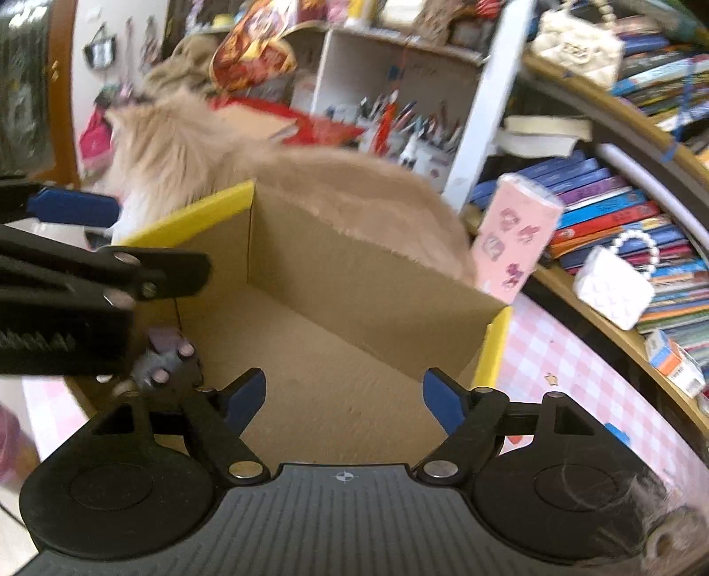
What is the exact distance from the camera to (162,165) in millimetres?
308

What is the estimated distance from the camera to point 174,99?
0.316 m

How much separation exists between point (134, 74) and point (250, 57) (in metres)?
1.824

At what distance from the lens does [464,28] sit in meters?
0.405

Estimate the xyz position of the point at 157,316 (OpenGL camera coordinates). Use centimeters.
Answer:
(-15.0, -1.8, -23.9)

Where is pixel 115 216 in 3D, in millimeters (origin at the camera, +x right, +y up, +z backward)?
(-130, 45, -154)

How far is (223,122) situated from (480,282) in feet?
1.232

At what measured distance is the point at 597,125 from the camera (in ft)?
1.149

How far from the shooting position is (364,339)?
0.972ft

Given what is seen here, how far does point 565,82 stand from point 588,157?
0.432 ft

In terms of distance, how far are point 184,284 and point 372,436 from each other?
20.0 centimetres

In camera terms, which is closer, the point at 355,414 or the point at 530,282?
the point at 355,414

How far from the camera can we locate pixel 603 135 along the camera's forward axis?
34.9 cm

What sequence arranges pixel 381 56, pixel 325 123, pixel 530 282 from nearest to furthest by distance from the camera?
pixel 530 282 < pixel 325 123 < pixel 381 56

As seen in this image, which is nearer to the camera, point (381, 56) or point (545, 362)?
point (545, 362)

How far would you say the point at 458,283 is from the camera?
0.728 feet

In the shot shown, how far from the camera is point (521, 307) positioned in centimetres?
41.9

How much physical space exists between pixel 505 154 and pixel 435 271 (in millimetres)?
361

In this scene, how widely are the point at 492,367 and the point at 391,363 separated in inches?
5.40

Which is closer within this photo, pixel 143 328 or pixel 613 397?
pixel 143 328

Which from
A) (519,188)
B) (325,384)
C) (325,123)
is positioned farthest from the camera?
(325,123)

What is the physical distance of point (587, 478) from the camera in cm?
4.4

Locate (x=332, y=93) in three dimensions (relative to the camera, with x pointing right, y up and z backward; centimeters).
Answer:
(-2.3, 47.1, -67.6)
